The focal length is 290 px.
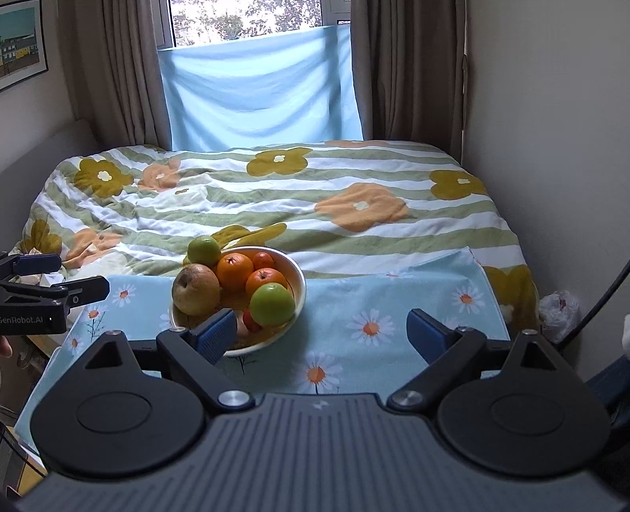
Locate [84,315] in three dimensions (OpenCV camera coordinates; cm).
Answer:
(-41.6, 11.4, 40.8)

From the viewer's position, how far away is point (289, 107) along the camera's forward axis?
4.879 ft

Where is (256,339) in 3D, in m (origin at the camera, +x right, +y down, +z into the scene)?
(-0.074, 0.106, 0.362)

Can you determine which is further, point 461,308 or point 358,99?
point 358,99

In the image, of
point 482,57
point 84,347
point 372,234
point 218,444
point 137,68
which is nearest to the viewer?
point 218,444

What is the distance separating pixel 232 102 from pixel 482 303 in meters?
1.593

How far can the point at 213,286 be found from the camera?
389 millimetres

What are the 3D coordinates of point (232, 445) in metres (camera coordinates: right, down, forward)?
(-0.015, 0.035, 0.044)

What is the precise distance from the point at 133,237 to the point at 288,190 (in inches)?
23.70

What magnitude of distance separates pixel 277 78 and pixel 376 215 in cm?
105.5

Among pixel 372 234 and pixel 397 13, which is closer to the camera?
pixel 372 234

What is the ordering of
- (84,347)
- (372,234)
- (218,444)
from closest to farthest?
(218,444) → (84,347) → (372,234)

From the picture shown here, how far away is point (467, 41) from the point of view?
981 millimetres

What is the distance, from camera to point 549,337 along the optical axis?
613mm

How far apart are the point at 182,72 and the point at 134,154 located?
54.4 centimetres

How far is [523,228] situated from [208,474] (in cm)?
115.9

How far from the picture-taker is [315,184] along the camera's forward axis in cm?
105.1

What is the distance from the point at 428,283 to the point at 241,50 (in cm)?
152.5

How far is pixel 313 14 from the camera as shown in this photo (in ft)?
3.854

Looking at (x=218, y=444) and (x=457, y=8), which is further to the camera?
(x=457, y=8)

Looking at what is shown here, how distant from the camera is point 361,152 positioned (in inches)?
47.32

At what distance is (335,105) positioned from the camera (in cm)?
149.0

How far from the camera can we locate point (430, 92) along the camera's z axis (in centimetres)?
123.8
